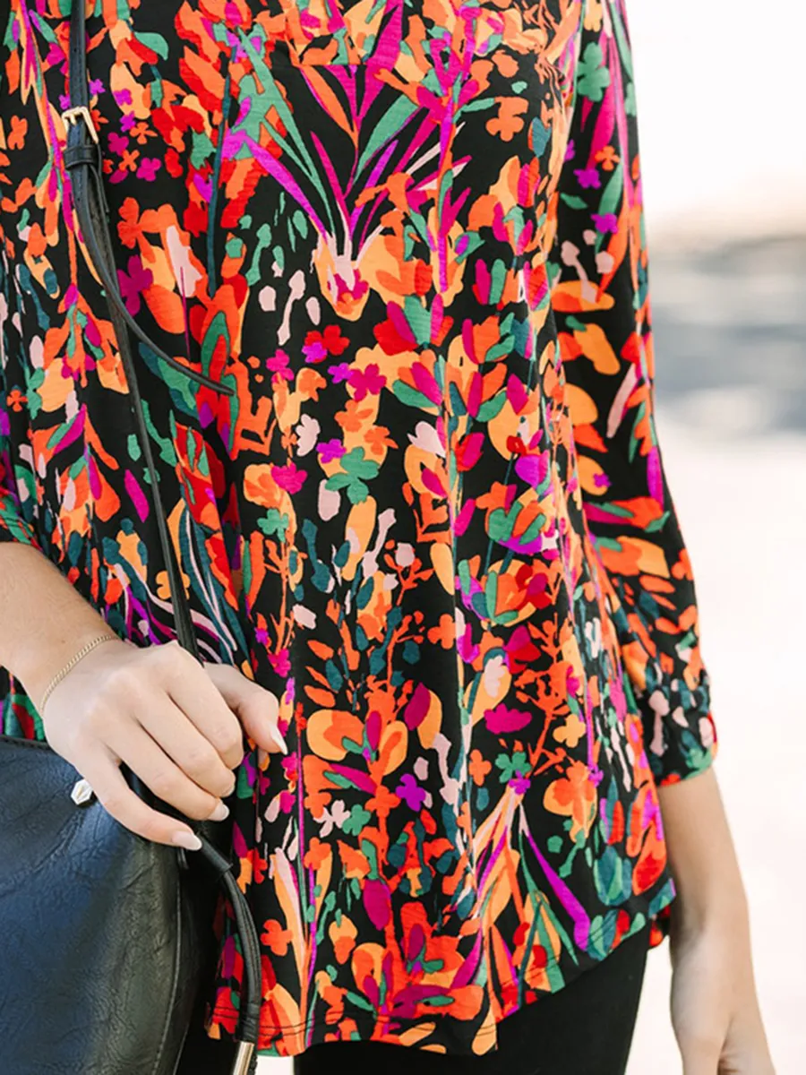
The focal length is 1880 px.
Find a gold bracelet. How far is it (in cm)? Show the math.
Position in the image: (73, 665)
Endpoints: (38, 706), (107, 633)
Apparent span = √((107 − 38)² + (706 − 633)²) = 100 px
True span ≈ 5.3 cm
Distance from the camera = focal length × true span ÷ apparent span = 1880 × 5.3 ÷ 100 = 99.6 cm
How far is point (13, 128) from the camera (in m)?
1.02
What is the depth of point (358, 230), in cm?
105.1
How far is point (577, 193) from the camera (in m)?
1.28
